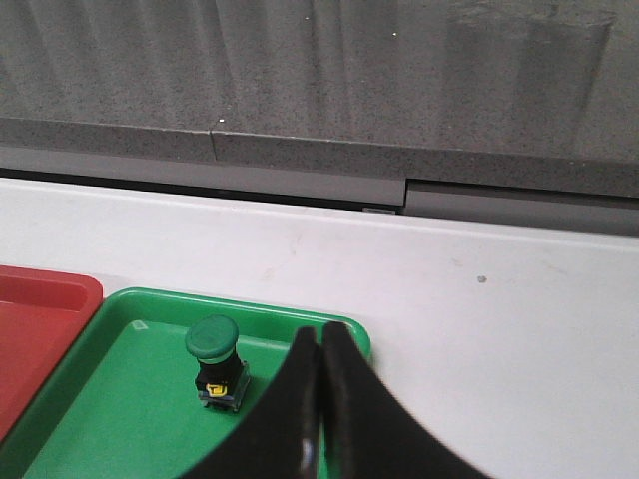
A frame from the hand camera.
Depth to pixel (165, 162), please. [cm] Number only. 61
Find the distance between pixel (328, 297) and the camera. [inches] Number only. 19
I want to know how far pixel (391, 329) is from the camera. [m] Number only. 0.45
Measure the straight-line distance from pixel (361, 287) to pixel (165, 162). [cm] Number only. 30
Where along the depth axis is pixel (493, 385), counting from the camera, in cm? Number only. 41
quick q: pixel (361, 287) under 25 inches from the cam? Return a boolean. true
